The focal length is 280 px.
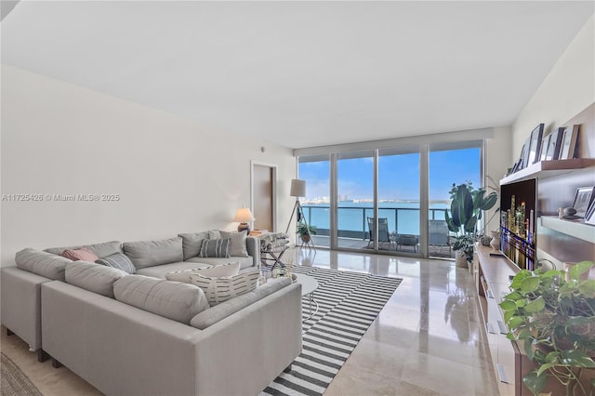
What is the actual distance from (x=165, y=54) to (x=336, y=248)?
17.5ft

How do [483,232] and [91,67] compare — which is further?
[483,232]

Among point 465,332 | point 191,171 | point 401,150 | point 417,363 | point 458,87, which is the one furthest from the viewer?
point 401,150

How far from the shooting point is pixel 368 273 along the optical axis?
4625mm

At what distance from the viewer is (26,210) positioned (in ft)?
9.29

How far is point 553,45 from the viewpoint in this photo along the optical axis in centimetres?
232

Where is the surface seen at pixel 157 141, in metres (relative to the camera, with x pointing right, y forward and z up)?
(-1.99, 4.05, 0.80)

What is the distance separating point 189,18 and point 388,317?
3.16 m

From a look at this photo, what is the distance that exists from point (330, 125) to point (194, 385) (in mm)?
4343

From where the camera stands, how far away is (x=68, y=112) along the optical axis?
3143 millimetres

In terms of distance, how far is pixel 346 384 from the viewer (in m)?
1.91

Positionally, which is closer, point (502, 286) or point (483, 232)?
point (502, 286)

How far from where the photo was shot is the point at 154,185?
3986 millimetres

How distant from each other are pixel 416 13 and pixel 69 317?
3.04 m

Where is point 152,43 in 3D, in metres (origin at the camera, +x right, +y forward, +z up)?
(-1.18, 2.30, 1.25)

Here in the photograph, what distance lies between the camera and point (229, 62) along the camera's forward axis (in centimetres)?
264

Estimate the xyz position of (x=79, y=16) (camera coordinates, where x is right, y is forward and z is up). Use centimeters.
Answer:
(-151, 196, 126)

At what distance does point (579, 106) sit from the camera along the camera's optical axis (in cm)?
202

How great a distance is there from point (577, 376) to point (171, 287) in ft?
6.03

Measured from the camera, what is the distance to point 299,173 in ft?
24.1

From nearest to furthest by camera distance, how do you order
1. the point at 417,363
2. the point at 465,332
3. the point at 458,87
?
1. the point at 417,363
2. the point at 465,332
3. the point at 458,87

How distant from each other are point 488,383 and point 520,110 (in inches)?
149

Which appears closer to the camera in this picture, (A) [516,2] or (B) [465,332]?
(A) [516,2]
